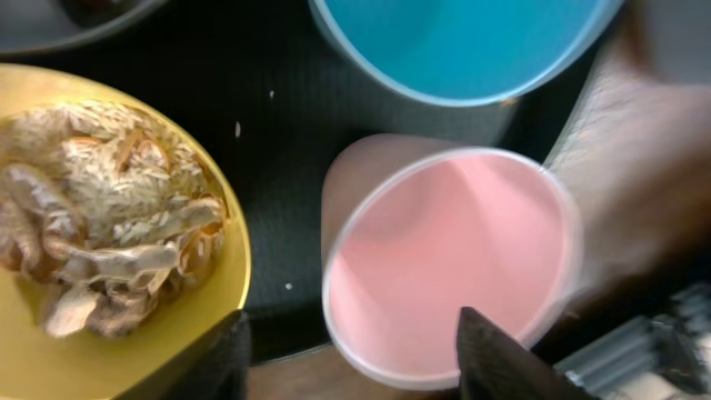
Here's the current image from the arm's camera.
> Is the spot at (620, 61) less than 0.5 m away from where the picture was taken?
yes
> From where the camera is, is the spot at (193, 169) the more distant one compared to the spot at (527, 142)?
no
> Could you figure out which of the spot at (423, 31) and the spot at (519, 139) is farther away?
spot at (519, 139)
